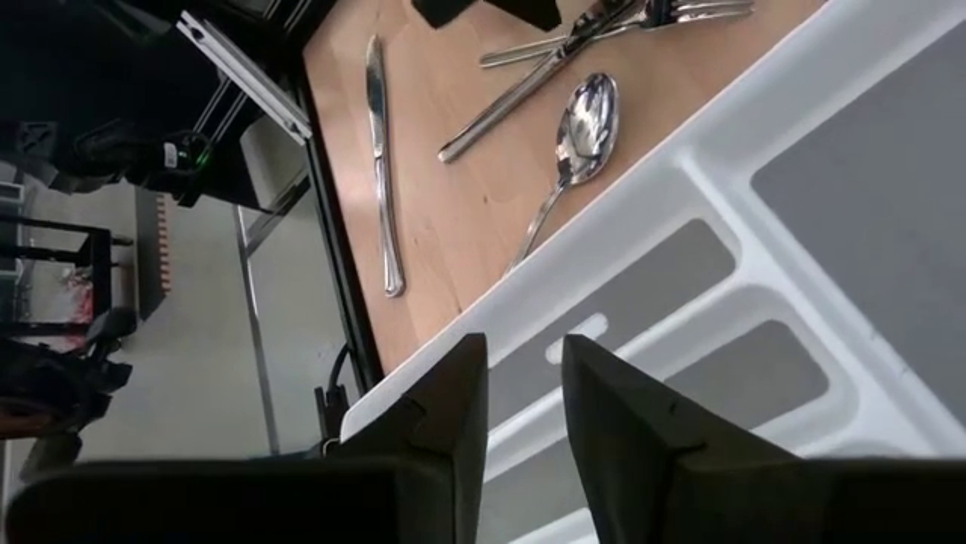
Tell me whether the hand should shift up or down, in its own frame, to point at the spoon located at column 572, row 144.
up

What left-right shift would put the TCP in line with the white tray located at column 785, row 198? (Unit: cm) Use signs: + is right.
+12.2

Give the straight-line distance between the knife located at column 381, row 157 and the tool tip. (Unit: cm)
32.5

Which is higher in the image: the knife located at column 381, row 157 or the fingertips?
The knife located at column 381, row 157.

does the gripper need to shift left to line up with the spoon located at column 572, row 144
Nope.

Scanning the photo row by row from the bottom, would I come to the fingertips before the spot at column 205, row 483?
Nope.

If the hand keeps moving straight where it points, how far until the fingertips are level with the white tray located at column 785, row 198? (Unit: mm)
115

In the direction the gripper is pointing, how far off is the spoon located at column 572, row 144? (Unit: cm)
18.5

